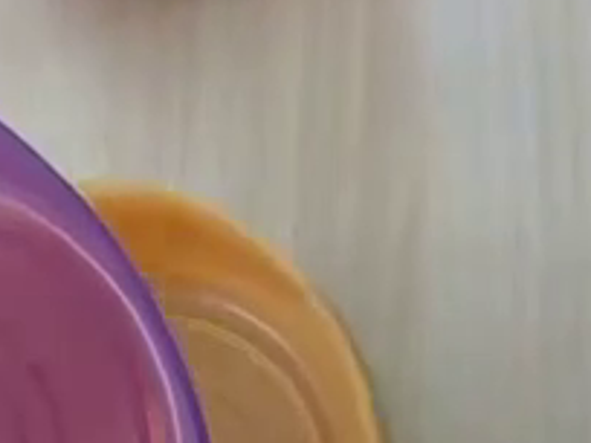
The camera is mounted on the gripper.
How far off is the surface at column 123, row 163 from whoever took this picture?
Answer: Depth: 24.6cm.
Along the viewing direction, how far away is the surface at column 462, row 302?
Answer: Looks like 21.6cm.
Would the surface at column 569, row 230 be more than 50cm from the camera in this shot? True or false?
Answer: False
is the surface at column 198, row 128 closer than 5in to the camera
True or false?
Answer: False
